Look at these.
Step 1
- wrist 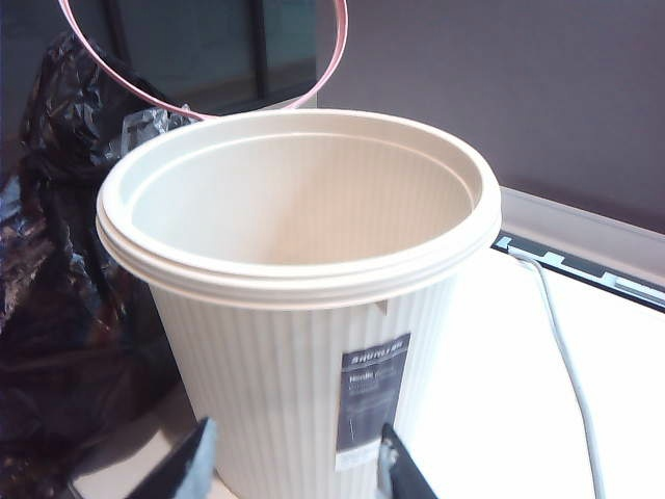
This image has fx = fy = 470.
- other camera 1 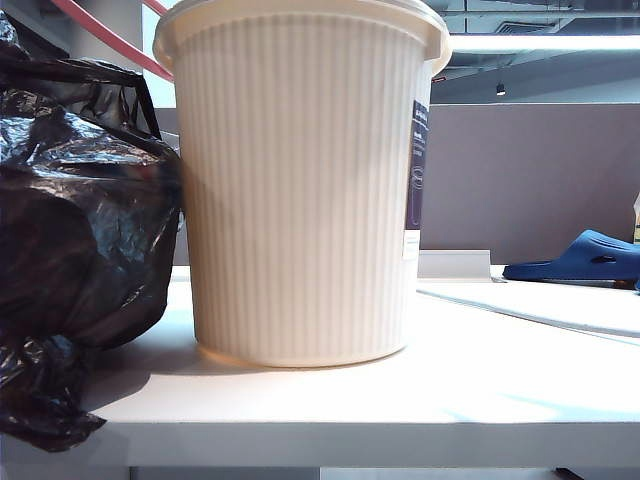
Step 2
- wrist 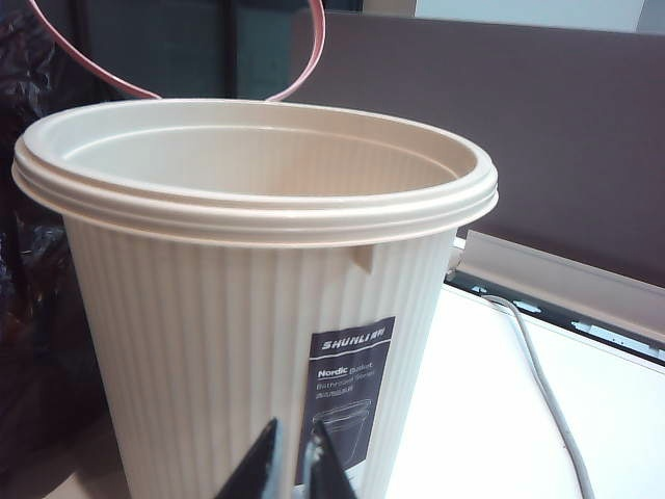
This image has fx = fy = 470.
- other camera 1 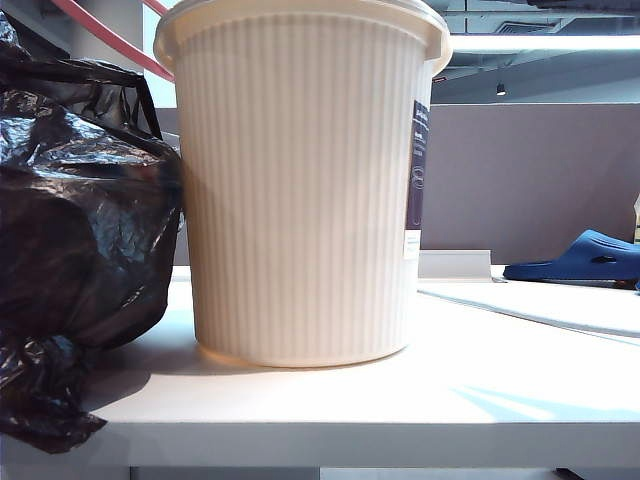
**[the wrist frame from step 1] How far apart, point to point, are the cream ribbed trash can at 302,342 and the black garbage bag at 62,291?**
21.6cm.

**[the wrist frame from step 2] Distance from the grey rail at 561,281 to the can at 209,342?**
60.0cm.

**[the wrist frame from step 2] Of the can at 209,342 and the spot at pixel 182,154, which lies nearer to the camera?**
The can at 209,342.

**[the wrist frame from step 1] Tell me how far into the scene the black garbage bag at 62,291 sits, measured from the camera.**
35.0cm.

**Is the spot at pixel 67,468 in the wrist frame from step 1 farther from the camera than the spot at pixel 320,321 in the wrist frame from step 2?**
Yes.

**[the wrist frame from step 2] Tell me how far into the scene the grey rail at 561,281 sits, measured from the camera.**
67.1cm.

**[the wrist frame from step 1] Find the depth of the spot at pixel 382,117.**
39.1cm.

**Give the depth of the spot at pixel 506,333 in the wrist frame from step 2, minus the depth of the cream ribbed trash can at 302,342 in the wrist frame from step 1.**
32.8cm.

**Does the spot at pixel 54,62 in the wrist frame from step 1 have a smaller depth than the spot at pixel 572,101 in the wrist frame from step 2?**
Yes.

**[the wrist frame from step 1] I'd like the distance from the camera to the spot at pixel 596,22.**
61.1cm.

